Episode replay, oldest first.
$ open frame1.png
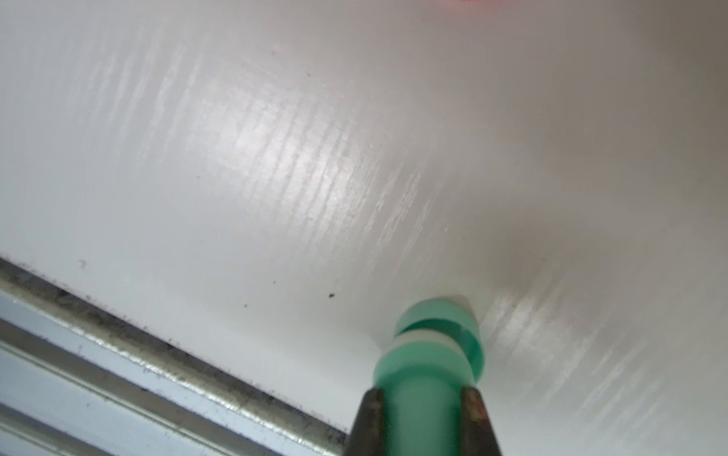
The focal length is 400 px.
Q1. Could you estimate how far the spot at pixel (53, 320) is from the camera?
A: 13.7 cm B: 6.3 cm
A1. A: 13.7 cm

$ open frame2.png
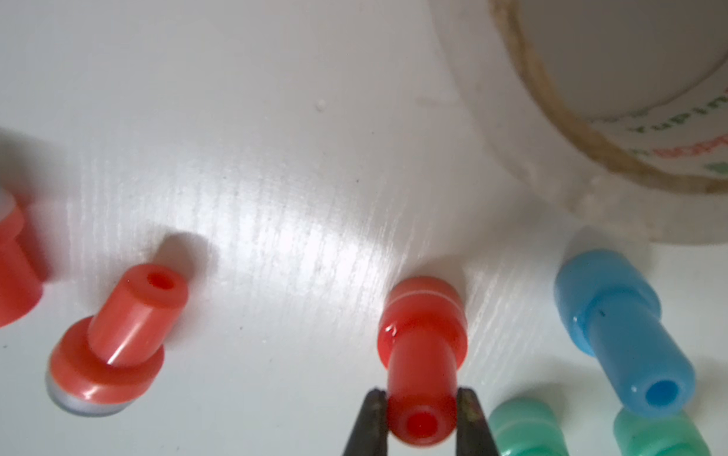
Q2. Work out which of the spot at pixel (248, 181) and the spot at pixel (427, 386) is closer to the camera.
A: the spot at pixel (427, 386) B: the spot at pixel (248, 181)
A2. A: the spot at pixel (427, 386)

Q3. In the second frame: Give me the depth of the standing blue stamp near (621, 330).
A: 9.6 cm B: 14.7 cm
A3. A: 9.6 cm

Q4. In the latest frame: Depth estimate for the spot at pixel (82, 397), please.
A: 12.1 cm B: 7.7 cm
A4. A: 12.1 cm

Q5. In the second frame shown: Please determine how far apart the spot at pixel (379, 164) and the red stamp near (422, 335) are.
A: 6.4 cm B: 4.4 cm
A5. B: 4.4 cm

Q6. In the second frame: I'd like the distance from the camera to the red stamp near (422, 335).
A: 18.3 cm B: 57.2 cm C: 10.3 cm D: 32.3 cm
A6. C: 10.3 cm

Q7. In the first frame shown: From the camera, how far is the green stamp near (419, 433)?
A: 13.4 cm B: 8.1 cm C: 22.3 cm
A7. B: 8.1 cm

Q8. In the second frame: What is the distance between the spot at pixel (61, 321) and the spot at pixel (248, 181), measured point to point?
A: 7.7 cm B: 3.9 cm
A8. A: 7.7 cm

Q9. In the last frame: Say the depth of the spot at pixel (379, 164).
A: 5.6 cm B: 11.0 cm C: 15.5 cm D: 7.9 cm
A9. B: 11.0 cm

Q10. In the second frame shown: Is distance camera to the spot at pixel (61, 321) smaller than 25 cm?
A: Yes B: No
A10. A: Yes

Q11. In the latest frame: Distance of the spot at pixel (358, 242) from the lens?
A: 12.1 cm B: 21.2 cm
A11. A: 12.1 cm

